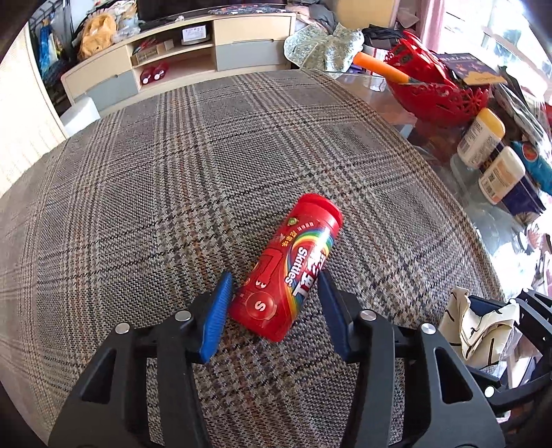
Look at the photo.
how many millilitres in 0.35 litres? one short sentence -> 0.35 litres is 350 millilitres.
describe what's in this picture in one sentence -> A black gripper with blue fingertips is positioned around a red cylindrical item with a rainbow design on a dark checked cloth, with a red basket, bottles and a low cabinet in the background.
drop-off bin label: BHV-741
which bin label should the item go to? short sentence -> The item should go to the bin labelled BHV-741.
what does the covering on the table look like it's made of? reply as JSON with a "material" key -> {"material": "woven fabric"}
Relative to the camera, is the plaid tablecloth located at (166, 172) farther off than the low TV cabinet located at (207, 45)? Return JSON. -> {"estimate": false}
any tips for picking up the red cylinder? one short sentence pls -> Close the fingers gently across its sides near the middle, since it's rounded and could roll.
